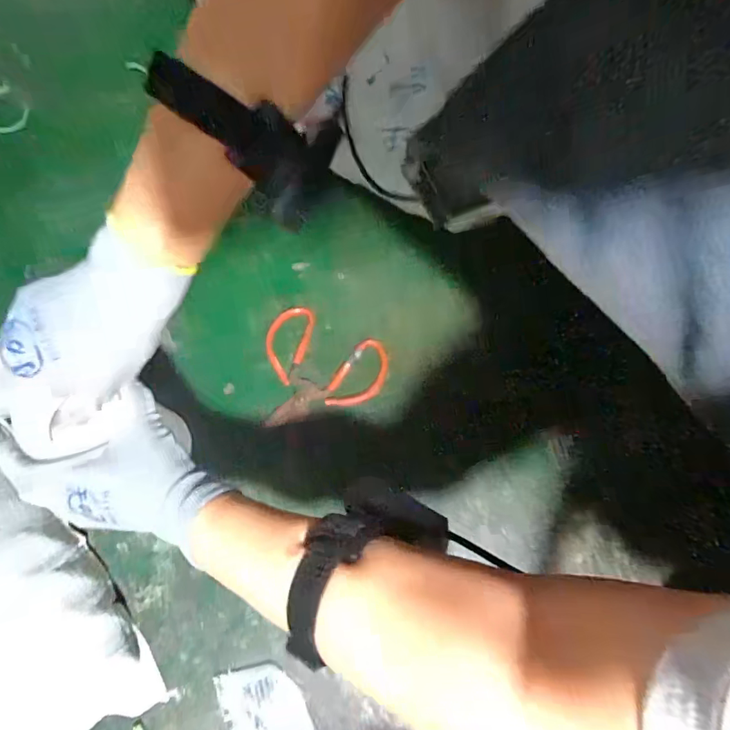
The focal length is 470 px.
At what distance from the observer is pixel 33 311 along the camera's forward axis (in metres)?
0.262

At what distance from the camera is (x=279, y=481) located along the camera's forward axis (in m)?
0.515

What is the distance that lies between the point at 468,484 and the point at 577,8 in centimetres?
42.9

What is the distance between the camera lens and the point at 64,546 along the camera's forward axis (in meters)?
0.425

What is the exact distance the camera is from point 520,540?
0.511 m

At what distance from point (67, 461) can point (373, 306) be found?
15.00 inches

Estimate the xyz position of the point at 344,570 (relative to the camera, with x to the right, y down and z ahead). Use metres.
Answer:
(-0.012, 0.106, 0.240)

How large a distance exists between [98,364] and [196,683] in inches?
14.15

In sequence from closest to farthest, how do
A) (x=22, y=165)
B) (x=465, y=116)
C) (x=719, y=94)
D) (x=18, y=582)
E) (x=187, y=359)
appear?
(x=719, y=94)
(x=465, y=116)
(x=18, y=582)
(x=187, y=359)
(x=22, y=165)

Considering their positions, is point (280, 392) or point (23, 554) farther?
point (280, 392)

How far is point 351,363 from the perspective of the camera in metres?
0.554

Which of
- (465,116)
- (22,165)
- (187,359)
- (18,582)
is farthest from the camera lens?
(22,165)

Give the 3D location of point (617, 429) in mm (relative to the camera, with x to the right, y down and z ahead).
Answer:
(265, 70, 533)

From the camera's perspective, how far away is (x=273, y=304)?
0.567 metres

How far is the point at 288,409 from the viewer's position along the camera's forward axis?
529 millimetres

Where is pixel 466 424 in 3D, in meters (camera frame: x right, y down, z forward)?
(0.113, 0.070, 0.557)

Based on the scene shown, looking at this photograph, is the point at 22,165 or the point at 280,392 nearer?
the point at 280,392

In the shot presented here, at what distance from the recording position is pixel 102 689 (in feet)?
1.348

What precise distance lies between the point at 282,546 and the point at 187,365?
324mm

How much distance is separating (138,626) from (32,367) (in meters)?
0.334

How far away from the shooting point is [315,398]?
0.539 meters

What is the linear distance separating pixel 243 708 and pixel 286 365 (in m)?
0.351

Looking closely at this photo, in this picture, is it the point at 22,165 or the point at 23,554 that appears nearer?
the point at 23,554
